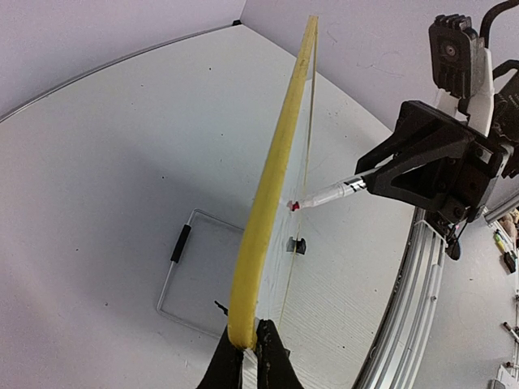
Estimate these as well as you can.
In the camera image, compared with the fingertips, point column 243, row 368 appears lower.
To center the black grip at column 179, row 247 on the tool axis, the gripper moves 9.7 cm to the left and 13.1 cm down.
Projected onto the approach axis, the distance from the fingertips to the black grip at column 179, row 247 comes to 21.9 cm.
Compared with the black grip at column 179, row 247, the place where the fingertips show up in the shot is lower.
